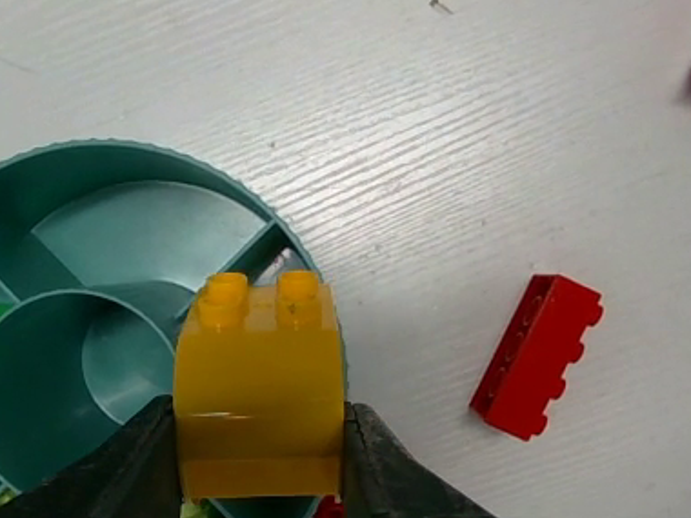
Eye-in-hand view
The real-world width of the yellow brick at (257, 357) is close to 34 mm.
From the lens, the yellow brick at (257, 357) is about 150 mm away.
